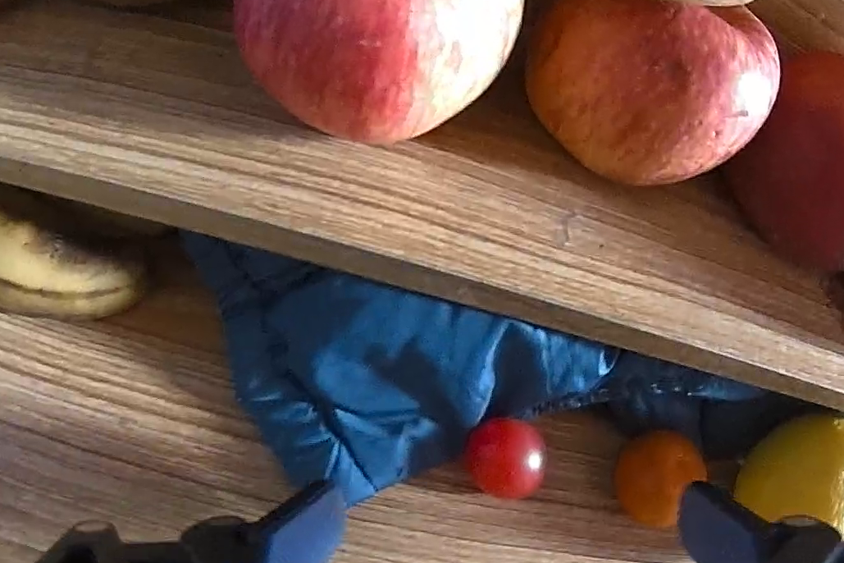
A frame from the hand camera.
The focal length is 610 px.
1. I'm curious how wide the tomato at [504, 452] is. Measure in centimetres.
2.3 centimeters.
2. Along the viewing direction, how far away is the tomato at [504, 452] in centimetres?
17.2 centimeters.
3. Depth reading at the lemon at [818, 467] in centimetres?
18.3 centimeters.
4. dist the lemon at [818, 467] to the tomato at [504, 452] in centimetres?
10.6 centimeters.
